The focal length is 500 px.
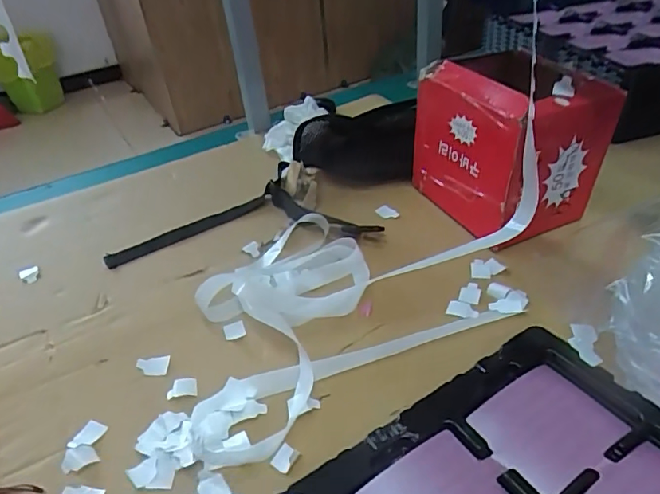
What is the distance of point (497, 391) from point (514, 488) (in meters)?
0.071

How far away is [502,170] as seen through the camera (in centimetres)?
45.5

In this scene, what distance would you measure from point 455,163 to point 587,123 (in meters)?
0.125

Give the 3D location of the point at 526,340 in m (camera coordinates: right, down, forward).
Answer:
(0.155, 0.074, 0.397)

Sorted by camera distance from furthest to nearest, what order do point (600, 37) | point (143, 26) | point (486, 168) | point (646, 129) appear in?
point (143, 26) > point (600, 37) > point (646, 129) > point (486, 168)

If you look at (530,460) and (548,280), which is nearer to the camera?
(530,460)

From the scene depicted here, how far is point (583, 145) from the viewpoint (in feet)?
1.512

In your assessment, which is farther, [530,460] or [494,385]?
[494,385]

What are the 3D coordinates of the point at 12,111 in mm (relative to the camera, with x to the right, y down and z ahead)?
(-1474, -627, 2329)

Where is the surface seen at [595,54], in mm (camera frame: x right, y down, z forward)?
(345, -250, 651)

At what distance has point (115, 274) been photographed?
1.733ft

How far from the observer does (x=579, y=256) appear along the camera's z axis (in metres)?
0.465

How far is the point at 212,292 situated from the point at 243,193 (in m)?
0.211

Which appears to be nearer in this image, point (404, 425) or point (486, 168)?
point (404, 425)

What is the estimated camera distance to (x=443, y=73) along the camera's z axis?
0.493 metres

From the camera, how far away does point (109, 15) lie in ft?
6.425

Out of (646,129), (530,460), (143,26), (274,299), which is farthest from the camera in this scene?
(143,26)

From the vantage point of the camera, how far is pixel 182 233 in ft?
1.926

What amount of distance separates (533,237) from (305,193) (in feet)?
0.880

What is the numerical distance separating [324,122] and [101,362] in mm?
401

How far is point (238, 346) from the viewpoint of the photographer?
443 mm

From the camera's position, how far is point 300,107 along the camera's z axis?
707 mm
